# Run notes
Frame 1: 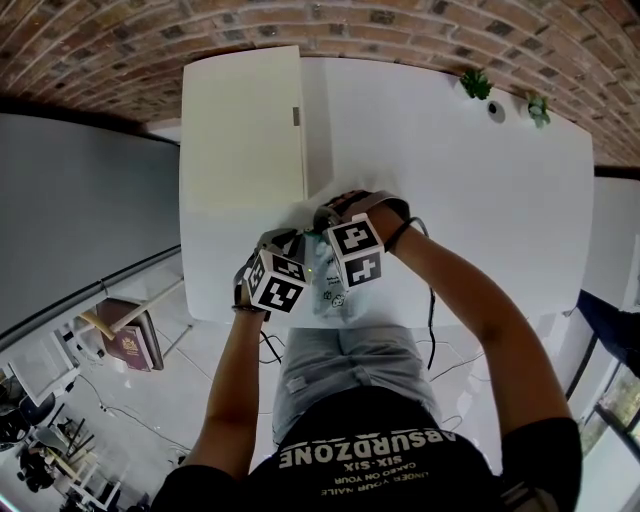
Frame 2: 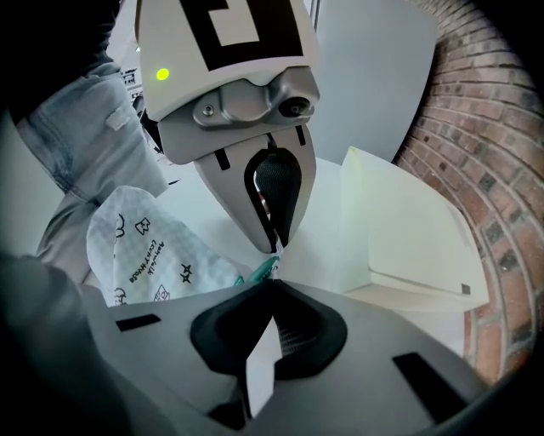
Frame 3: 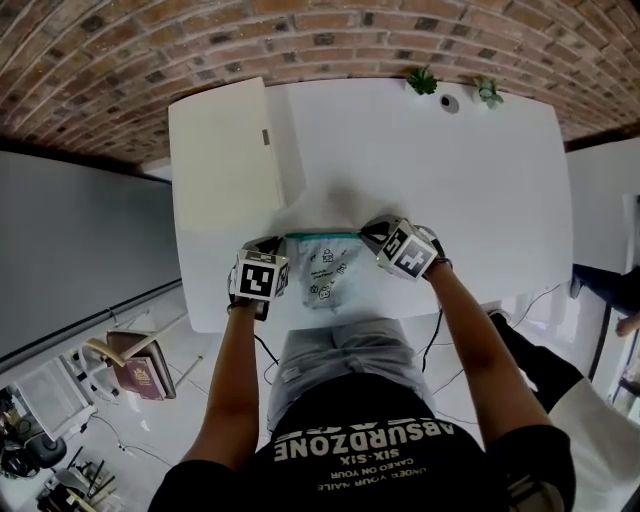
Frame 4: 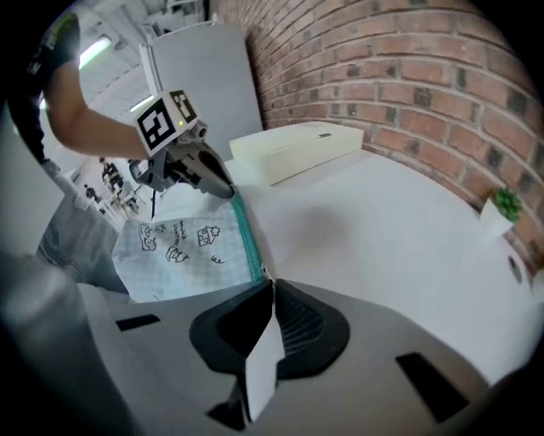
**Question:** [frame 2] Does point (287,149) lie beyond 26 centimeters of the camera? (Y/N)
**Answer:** N

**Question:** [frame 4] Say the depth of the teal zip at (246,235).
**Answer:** The camera depth at the teal zip at (246,235) is 14.0 centimeters.

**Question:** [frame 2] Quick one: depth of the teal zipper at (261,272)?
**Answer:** Looking through the camera, the teal zipper at (261,272) is about 11.2 centimeters away.

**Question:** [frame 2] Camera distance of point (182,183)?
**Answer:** Point (182,183) lies at roughly 20.3 centimeters from the camera.

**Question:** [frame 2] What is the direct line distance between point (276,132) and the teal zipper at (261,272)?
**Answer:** The direct distance between point (276,132) and the teal zipper at (261,272) works out to 12.6 centimeters.

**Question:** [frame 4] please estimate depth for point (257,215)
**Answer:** From where the picture was taken, point (257,215) is about 18.4 centimeters away.

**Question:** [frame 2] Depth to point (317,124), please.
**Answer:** Seen from the camera, point (317,124) lies at a depth of 49.8 centimeters.

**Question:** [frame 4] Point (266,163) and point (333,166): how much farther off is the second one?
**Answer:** Seen from the camera, point (333,166) lies further off than point (266,163) by about 4.8 centimeters.

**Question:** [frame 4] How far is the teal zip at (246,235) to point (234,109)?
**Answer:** The estimated distance from point (234,109) to the teal zip at (246,235) is 82.1 centimeters.

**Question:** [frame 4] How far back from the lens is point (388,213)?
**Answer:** The distance from the camera to point (388,213) is 13.9 centimeters.

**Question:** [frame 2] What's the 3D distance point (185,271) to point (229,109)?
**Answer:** The Euclidean distance from point (185,271) to point (229,109) measures 12.7 centimeters.

